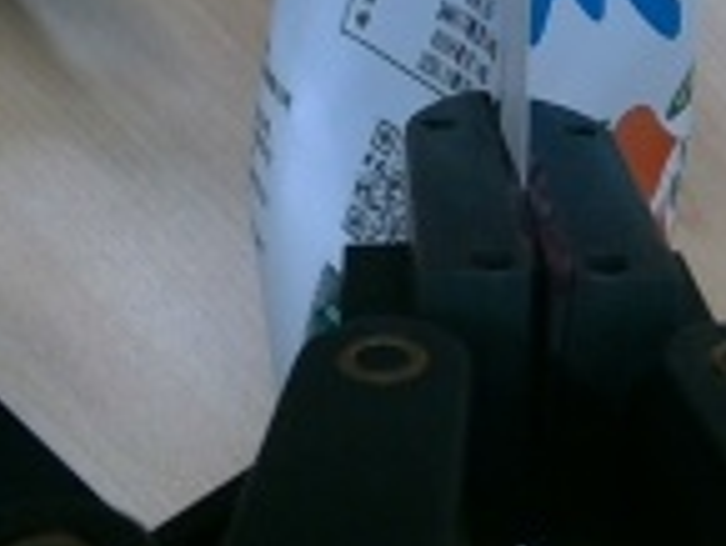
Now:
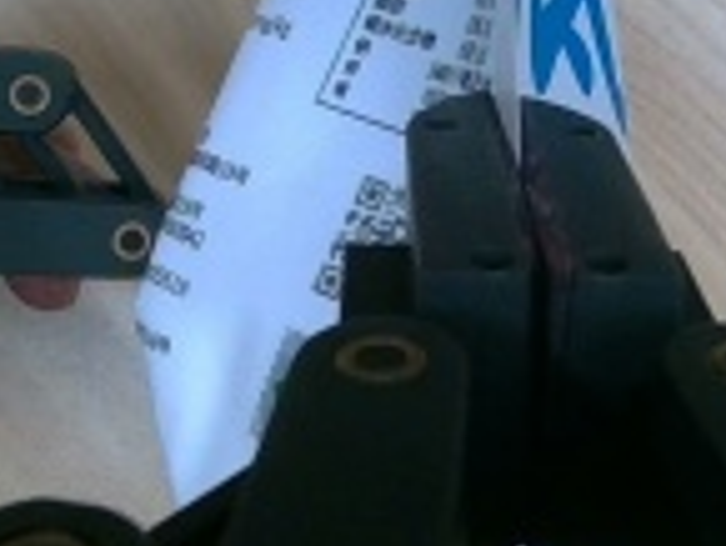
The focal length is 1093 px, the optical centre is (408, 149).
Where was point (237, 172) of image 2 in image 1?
moved
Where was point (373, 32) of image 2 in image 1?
moved
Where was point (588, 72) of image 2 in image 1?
moved
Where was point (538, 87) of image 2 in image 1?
moved
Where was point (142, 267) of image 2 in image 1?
moved
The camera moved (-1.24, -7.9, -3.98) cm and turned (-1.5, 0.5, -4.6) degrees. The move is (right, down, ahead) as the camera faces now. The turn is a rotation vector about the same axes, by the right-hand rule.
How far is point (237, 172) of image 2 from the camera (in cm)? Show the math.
In image 1: it moved, so can't triangulate
Estimated depth ≈ 13.7 cm
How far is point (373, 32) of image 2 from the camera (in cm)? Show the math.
In image 1: it moved, so can't triangulate
Estimated depth ≈ 13.7 cm
